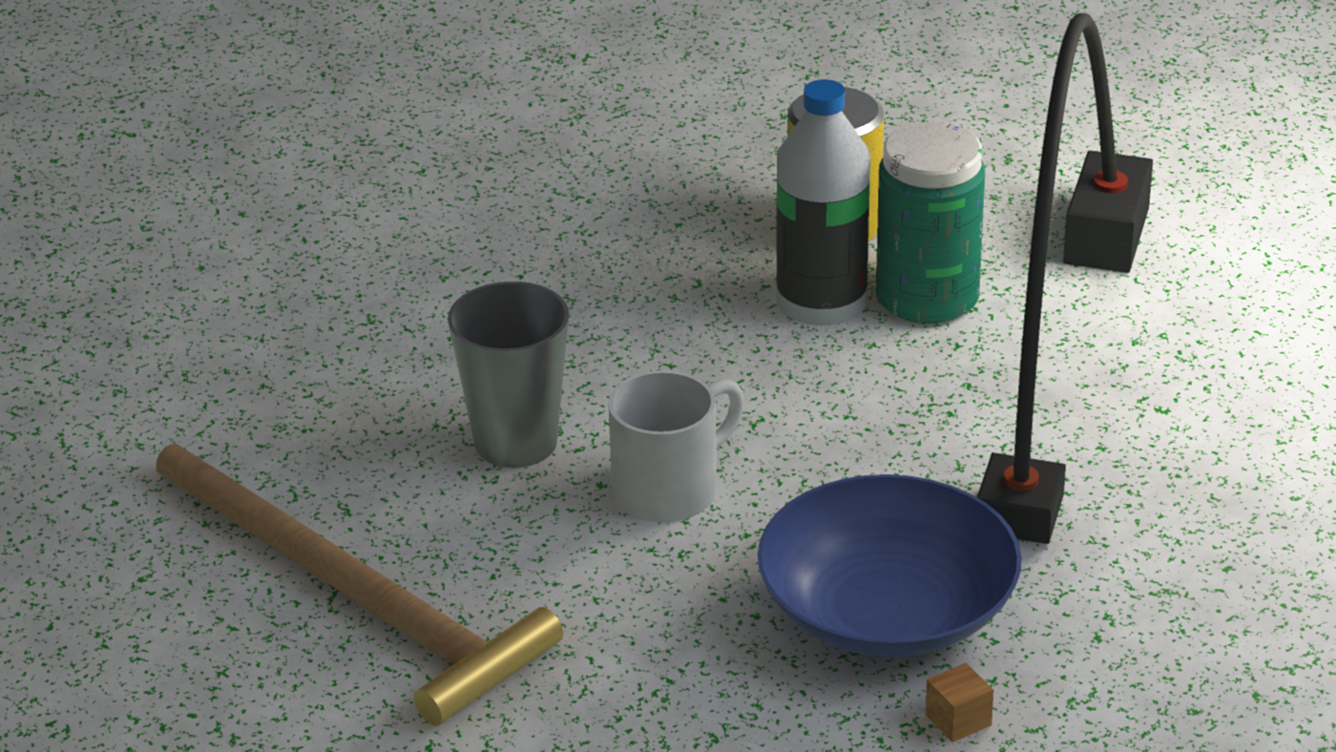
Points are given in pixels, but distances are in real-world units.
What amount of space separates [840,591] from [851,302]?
1.059 feet

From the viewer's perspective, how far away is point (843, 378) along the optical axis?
2311 mm

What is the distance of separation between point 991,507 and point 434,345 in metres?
0.474

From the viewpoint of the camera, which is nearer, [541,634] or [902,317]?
[541,634]

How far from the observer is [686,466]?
7.070 ft

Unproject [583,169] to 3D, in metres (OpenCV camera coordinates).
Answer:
(-0.069, -0.168, 2.549)

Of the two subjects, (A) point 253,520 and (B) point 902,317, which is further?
(B) point 902,317

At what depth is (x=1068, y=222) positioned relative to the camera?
240.1cm

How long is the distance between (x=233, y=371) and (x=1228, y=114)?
0.859 meters

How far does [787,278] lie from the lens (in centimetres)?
235.5

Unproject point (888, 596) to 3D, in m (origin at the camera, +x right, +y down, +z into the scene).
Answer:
(0.148, 0.148, 2.104)

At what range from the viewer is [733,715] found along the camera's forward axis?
2019mm

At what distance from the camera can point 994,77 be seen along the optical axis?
2653 millimetres

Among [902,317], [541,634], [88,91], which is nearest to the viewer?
[541,634]

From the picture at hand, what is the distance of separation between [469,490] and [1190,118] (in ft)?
2.453

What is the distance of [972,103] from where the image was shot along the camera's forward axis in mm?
2620

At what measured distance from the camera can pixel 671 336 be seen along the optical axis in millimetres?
2358
